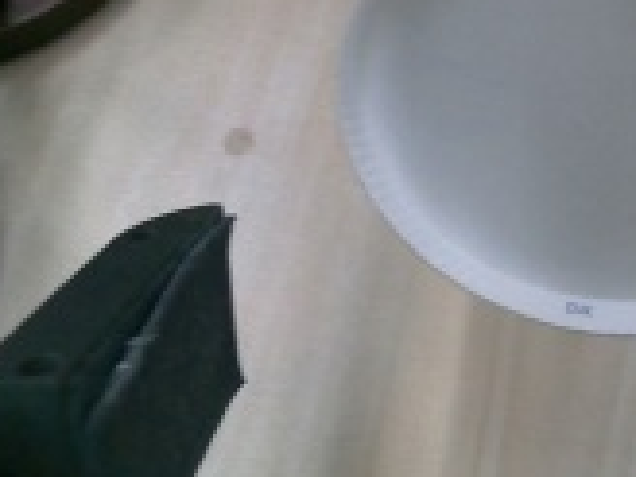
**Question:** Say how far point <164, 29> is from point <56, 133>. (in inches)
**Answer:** roughly 1.3 inches

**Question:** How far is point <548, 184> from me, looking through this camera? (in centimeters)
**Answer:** I'd say 8.8 centimeters.

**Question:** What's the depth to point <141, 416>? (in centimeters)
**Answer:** Depth: 7.7 centimeters.

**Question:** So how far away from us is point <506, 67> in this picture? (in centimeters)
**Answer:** The depth is 8.1 centimeters.

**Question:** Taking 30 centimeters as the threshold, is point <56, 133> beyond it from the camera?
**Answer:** no

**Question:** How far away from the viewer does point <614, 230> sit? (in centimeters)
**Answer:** Looks like 8.8 centimeters.

